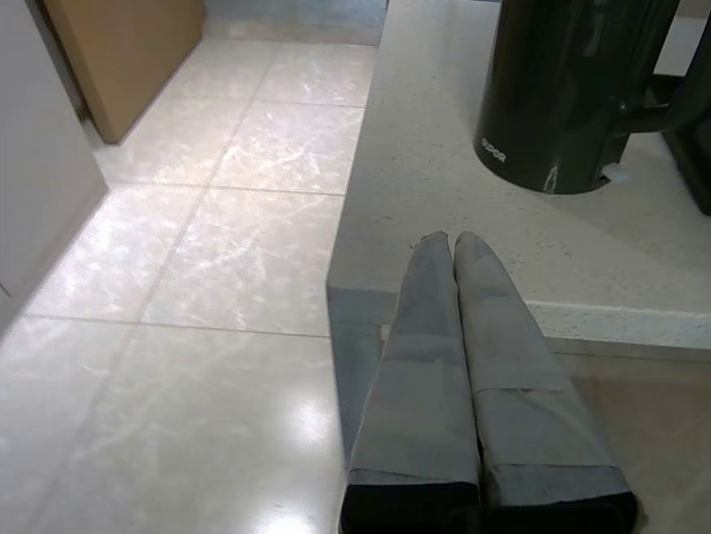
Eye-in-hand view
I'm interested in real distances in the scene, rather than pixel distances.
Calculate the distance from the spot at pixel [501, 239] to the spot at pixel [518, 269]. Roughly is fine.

Around 0.04 m, point to point.

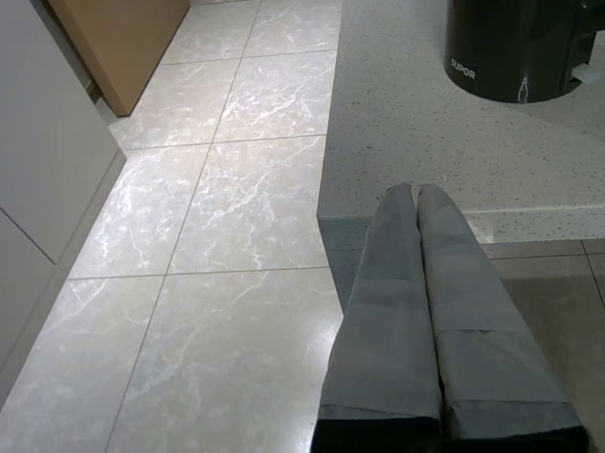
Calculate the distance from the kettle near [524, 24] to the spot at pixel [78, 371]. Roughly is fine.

Around 1.37 m, point to point.

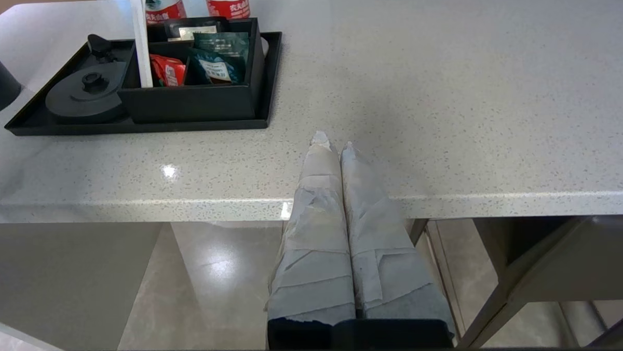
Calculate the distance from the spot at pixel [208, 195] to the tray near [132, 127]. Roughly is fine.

Around 0.16 m, point to point.

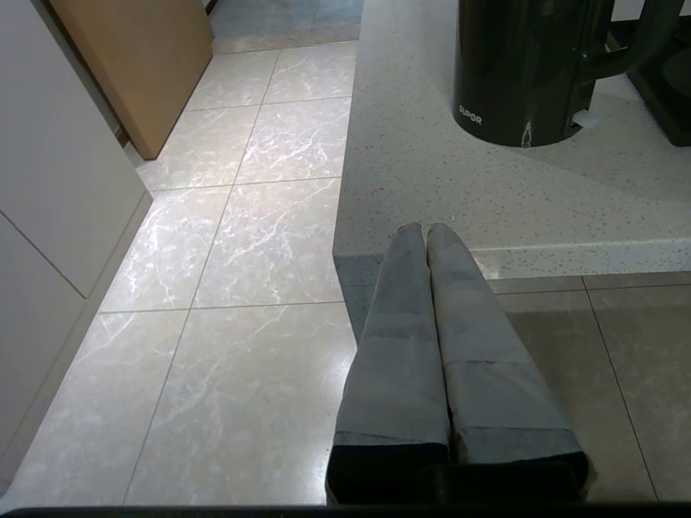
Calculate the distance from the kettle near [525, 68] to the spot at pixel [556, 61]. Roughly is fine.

Around 0.03 m, point to point.

